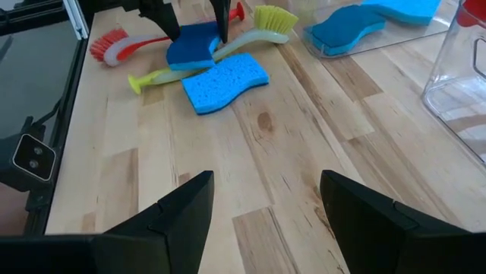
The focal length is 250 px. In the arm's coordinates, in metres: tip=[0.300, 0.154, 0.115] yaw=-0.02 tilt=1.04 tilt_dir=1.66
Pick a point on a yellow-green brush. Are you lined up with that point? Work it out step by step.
Yellow-green brush: at (244, 38)
Where the gripper would land if lowered vertically: (288, 251)
Error right in the picture ≈ -0.033 m
Error up in the picture ≈ 0.287 m
Picture right, in the arm's axes = (cos(yaw), sin(yaw)) = (cos(-0.02), sin(-0.02)) = (1.000, -0.020)
Picture up, in the arm's axes = (-sin(yaw), cos(yaw)) = (0.020, 1.000)
Move = error right × picture right + error up × picture up = -0.033 × (1.000, -0.020) + 0.287 × (0.020, 1.000) = (-0.027, 0.288) m
Target = tip + move = (0.300, 0.154) + (-0.027, 0.288) = (0.273, 0.442) m
Length of the move = √((-0.027)² + 0.288²) = 0.289 m
Lined up (within 0.02 m)? 0.289 ≥ 0.02, so no
